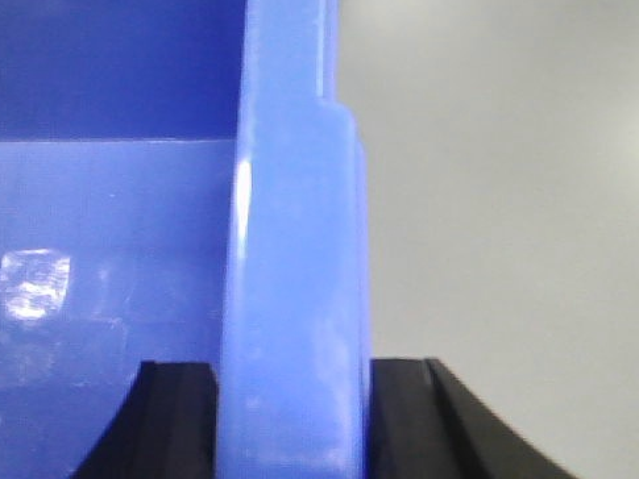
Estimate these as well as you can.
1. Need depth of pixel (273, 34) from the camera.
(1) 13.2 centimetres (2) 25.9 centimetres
1
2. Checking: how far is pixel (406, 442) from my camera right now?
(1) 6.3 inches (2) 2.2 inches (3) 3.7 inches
3
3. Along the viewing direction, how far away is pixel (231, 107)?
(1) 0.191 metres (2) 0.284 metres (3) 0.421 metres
2
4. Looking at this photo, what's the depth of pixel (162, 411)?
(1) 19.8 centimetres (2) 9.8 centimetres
2
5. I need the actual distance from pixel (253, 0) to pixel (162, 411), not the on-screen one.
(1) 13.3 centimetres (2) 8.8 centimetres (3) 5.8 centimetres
2
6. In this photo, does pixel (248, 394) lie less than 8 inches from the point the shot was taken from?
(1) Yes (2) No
1
